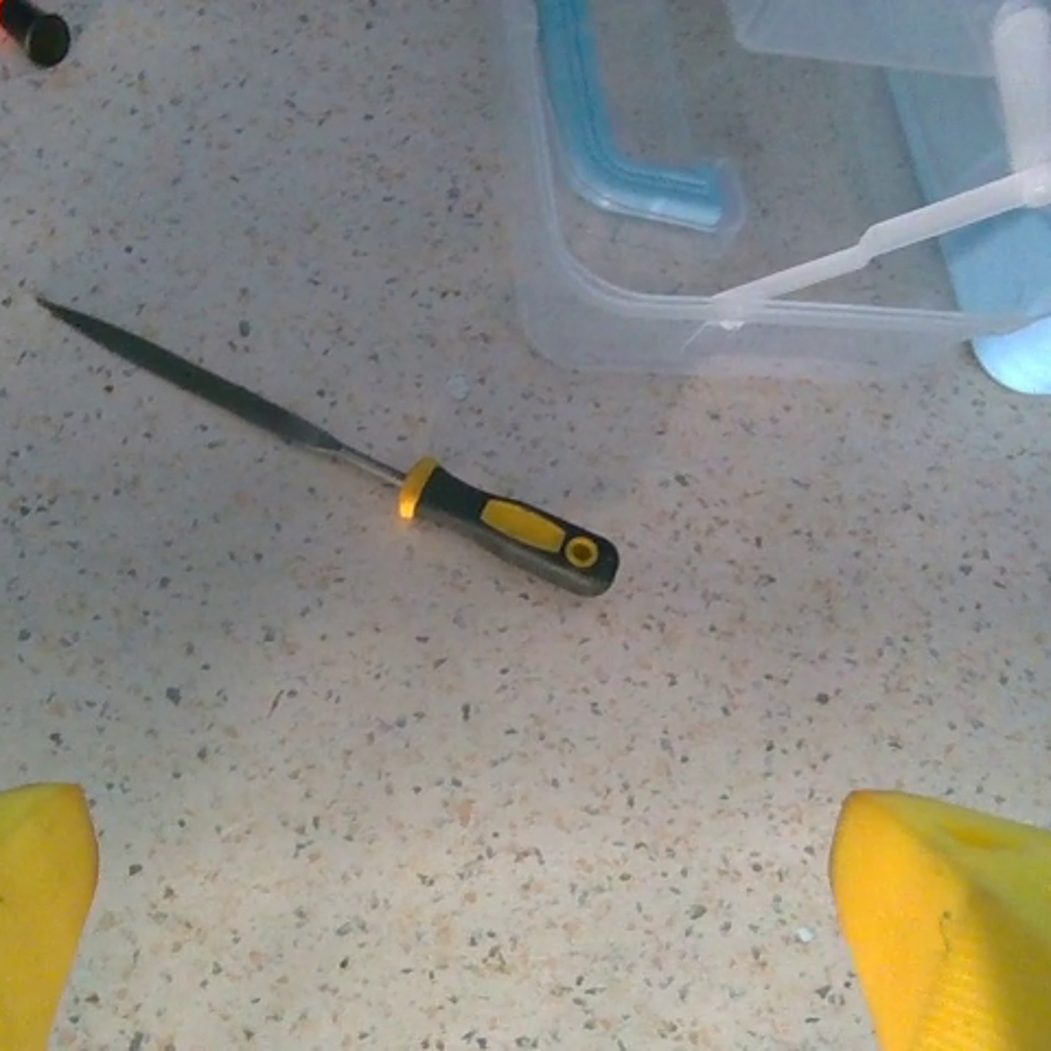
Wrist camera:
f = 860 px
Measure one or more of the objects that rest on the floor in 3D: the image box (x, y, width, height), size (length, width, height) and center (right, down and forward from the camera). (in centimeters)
- black yellow hand file: [39, 298, 581, 298], [16.4, 1.5, 1.7], [-5.2, -2.2, 22.5] cm
- orange black tool handle: [399, 458, 221, 138], [5.9, 1.6, 1.7], [-0.6, 0.3, 23.0] cm

